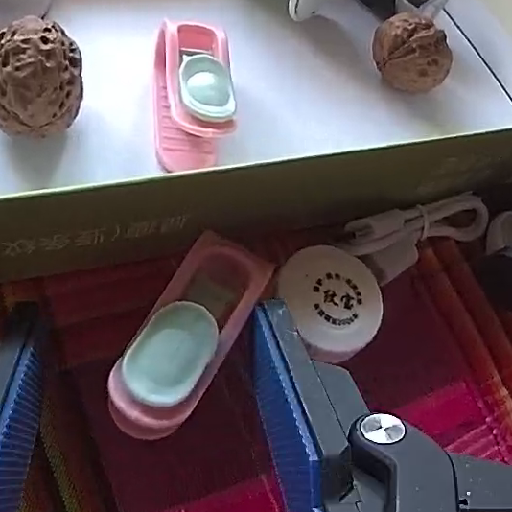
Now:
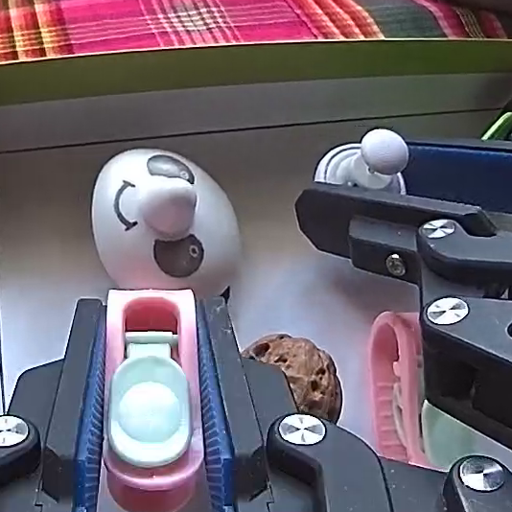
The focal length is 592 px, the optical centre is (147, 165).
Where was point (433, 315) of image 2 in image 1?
moved
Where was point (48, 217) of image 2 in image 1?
out of view
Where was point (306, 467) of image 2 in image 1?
on the gripper
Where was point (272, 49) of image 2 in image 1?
out of view
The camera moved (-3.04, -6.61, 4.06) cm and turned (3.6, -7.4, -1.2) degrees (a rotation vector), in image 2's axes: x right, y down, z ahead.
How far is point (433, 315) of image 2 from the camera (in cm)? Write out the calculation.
In image 1: it moved, so can't triangulate
Estimated depth ≈ 8.7 cm
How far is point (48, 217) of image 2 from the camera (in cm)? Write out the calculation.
In image 1: out of view, so can't triangulate
Estimated depth ≈ 16.0 cm
